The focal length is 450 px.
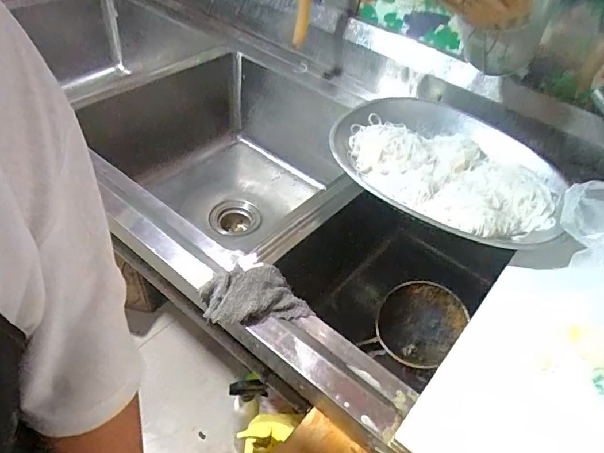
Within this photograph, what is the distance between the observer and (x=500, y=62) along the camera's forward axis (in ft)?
2.58

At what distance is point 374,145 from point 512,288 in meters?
0.30

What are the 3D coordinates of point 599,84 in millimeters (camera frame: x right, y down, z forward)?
(479, -228, 727)

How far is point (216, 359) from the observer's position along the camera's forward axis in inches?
51.29

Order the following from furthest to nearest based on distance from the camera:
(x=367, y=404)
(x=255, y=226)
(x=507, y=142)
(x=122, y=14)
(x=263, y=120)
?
(x=122, y=14) → (x=263, y=120) → (x=255, y=226) → (x=507, y=142) → (x=367, y=404)

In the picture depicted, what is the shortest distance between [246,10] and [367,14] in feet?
1.01

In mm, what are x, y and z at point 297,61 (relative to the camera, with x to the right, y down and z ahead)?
(-10, -368, 1003)

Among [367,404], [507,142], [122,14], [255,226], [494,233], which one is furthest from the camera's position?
[122,14]

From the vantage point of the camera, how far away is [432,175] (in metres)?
0.71

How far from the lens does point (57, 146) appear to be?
248 mm

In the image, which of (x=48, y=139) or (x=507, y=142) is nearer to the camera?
(x=48, y=139)

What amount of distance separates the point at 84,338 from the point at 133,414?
0.327 ft

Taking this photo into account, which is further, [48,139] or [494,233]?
[494,233]

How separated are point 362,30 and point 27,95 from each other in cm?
82.2

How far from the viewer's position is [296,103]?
102.4 cm

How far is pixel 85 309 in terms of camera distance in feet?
0.98

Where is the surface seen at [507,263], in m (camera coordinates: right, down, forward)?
(0.276, 0.049, 0.606)

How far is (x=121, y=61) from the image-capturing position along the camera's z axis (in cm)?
132.9

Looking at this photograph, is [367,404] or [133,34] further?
[133,34]

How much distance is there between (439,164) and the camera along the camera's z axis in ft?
2.38

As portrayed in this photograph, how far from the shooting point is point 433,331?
784mm

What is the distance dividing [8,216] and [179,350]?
1192mm

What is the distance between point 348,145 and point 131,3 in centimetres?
87.0
